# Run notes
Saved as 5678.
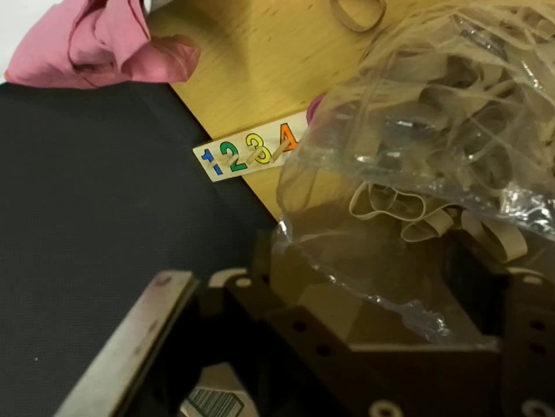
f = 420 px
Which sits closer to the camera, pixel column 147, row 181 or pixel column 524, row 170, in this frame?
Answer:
pixel column 524, row 170
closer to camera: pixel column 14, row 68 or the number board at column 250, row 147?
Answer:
pixel column 14, row 68
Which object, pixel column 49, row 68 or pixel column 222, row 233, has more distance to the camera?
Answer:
pixel column 222, row 233
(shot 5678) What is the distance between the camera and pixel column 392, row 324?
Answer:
29.2 cm
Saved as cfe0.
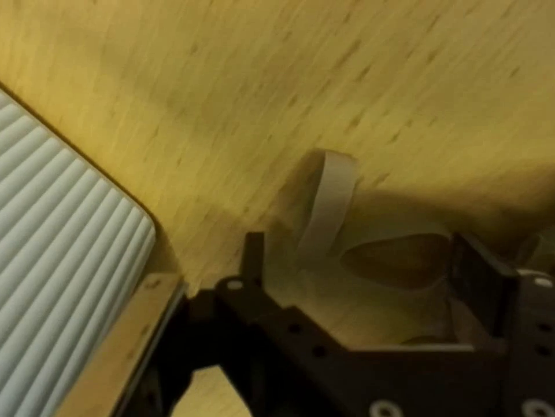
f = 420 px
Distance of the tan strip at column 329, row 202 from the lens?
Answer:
17.6 cm
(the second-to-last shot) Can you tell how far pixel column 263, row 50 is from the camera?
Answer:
43.6 cm
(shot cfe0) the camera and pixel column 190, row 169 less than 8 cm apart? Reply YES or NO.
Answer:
NO
